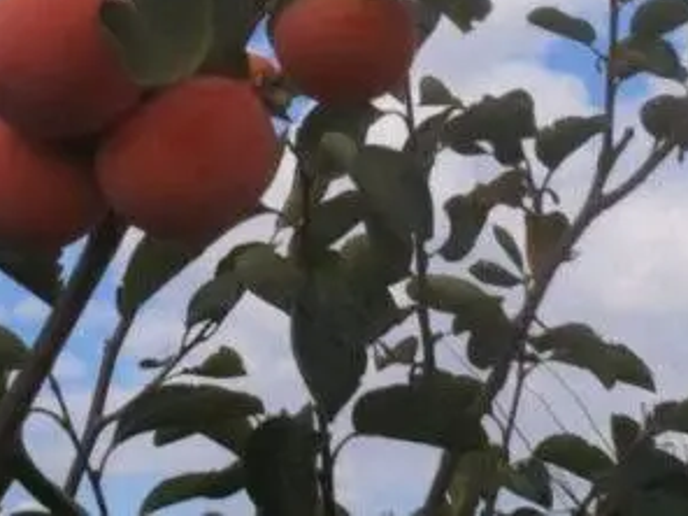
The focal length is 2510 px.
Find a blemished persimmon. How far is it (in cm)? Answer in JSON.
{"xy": [189, 159], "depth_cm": 93.6}
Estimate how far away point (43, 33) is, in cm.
94.0
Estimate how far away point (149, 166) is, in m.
0.93
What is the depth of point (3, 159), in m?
0.97
